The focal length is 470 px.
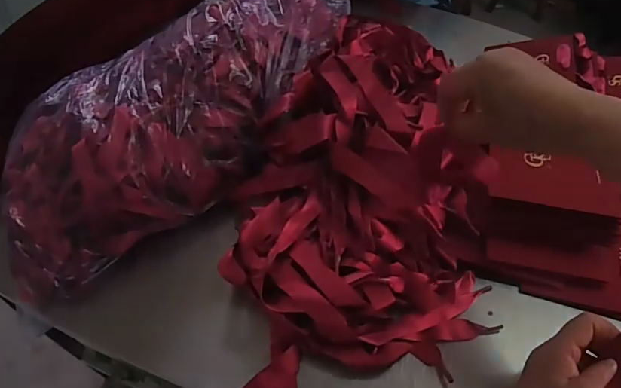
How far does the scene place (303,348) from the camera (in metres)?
0.390

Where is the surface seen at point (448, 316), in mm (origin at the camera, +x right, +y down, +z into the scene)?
(126, 112, 401)

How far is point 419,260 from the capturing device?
416 millimetres

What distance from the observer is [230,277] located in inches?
16.24

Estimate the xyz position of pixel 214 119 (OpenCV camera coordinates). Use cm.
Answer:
(-10.0, -7.8, 46.6)

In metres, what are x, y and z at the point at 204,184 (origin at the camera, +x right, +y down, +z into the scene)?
(-0.110, -0.014, 0.472)

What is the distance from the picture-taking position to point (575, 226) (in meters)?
0.390

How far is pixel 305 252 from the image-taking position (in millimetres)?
405

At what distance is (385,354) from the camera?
15.03 inches

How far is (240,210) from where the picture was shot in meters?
0.479

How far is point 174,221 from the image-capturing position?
483 mm

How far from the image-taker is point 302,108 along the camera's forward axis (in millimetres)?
471
